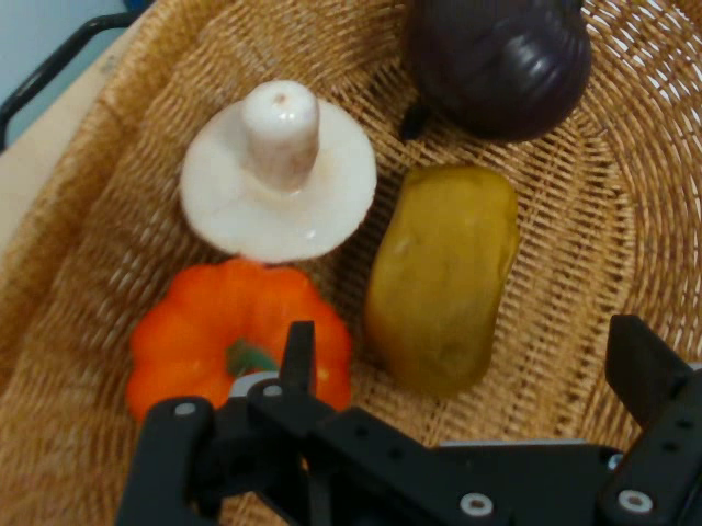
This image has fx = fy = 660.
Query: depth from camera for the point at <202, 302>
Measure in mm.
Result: 240 millimeters
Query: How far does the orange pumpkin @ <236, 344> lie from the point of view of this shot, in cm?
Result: 22.8 centimeters
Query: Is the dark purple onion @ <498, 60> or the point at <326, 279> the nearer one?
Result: The dark purple onion @ <498, 60>
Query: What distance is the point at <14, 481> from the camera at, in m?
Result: 0.247 meters
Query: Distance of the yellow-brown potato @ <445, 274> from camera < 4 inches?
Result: No
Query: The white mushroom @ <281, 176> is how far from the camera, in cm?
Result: 24.9 centimeters
